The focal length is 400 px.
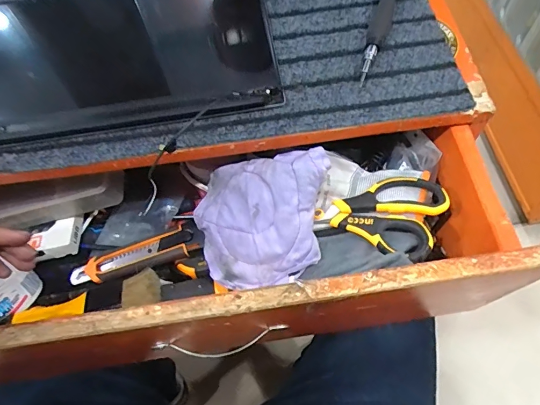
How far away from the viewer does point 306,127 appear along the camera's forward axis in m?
0.383

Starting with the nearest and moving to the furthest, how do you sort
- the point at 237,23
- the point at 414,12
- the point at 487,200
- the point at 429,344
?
1. the point at 487,200
2. the point at 414,12
3. the point at 429,344
4. the point at 237,23

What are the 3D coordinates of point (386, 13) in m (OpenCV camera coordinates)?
(0.123, -0.199, 0.423)

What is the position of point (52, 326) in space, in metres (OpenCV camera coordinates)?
(-0.170, 0.097, 0.314)

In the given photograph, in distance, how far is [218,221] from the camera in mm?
422

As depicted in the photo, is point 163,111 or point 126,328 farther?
point 163,111

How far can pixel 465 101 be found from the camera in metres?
0.384

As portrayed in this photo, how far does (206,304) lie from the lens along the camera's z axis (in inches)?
12.39

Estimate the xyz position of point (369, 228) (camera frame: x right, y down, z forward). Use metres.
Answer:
(0.094, 0.025, 0.380)

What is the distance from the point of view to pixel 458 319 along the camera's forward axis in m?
1.064

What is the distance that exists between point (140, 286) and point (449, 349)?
0.914 m

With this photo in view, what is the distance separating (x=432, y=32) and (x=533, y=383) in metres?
0.954

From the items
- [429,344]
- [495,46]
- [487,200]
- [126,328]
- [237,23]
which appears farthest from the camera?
[495,46]

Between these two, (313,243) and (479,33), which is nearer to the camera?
(313,243)

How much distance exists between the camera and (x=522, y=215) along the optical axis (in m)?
1.119

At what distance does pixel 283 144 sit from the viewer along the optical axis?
1.280 ft

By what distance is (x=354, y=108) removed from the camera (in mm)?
389

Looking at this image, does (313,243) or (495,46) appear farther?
(495,46)

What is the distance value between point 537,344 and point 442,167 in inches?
33.42

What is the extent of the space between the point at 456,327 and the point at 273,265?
0.873m

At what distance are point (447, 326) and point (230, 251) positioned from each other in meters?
0.871

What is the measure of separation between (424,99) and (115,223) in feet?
1.278

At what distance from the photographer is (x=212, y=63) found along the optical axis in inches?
38.82
